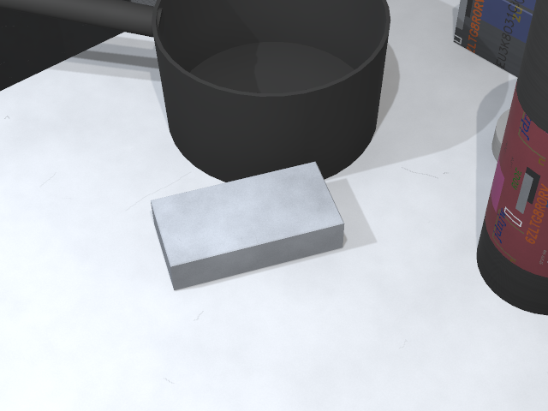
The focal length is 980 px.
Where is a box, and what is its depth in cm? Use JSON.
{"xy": [247, 224], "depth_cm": 65.9}
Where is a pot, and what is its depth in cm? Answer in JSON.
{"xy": [256, 64], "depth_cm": 80.0}
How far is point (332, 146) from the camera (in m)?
0.699
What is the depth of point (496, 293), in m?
0.653
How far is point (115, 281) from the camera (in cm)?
66.4
